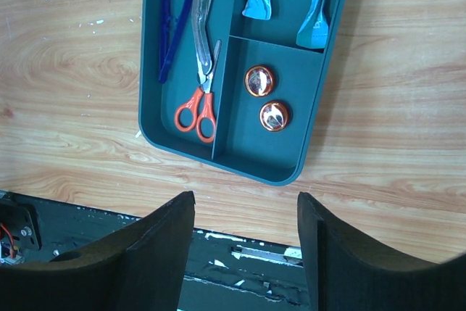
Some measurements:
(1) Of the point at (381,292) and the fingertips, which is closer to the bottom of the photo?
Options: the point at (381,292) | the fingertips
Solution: the point at (381,292)
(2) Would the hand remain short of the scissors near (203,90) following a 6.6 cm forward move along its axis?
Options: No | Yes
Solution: Yes
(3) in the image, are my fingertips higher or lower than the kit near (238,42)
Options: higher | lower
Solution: lower
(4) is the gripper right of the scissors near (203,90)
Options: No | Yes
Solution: Yes
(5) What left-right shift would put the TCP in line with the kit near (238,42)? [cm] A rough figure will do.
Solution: Left 1 cm
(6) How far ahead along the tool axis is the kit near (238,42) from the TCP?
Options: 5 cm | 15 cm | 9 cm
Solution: 15 cm
